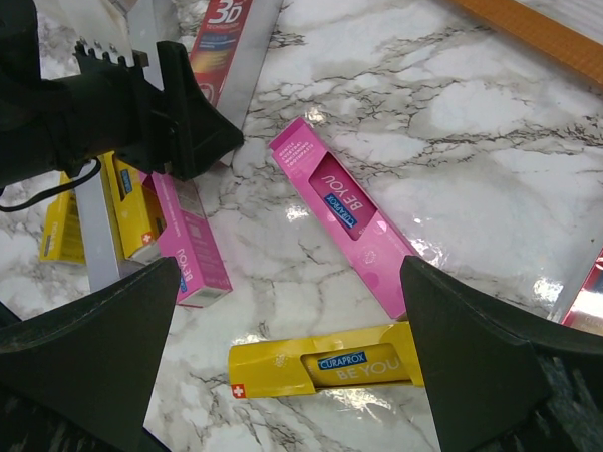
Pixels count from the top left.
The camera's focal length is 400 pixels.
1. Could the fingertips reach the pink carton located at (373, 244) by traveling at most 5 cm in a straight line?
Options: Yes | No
No
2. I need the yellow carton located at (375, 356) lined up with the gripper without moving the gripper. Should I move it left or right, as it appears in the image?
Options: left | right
left
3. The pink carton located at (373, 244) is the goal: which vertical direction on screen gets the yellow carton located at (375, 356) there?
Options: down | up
up
